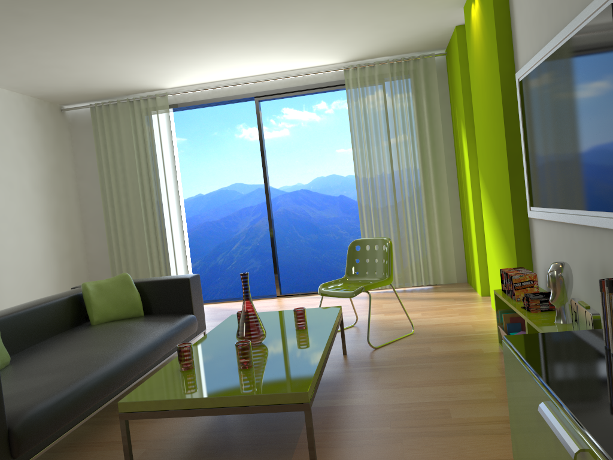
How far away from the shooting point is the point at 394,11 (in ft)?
14.8

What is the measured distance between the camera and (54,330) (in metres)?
3.64

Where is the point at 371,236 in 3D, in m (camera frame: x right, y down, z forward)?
(0.75, 0.08, 6.11)

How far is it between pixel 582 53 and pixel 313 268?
34.4ft

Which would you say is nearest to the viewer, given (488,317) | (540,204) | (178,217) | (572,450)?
(572,450)

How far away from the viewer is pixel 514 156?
357 centimetres

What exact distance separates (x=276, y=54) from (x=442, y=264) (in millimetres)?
2908

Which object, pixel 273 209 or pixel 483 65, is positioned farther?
pixel 273 209

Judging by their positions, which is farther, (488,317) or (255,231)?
(255,231)

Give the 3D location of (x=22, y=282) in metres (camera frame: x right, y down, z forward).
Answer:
(-2.97, 0.55, 5.55)

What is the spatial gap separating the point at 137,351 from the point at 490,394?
1.99 meters

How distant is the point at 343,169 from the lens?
12.4m

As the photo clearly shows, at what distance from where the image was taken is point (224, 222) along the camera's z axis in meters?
12.4

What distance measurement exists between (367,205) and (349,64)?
5.36ft

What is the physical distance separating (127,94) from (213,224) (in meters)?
6.16

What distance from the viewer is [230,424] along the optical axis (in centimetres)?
273

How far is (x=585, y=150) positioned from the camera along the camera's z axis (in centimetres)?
240

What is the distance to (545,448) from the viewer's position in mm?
1316

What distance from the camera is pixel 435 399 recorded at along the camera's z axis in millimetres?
2763

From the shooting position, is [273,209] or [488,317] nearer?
[488,317]

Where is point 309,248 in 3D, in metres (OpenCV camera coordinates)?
(0.06, 0.45, 12.60)

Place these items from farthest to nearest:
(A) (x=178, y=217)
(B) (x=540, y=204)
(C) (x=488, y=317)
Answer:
(A) (x=178, y=217) → (C) (x=488, y=317) → (B) (x=540, y=204)

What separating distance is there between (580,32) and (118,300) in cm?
340
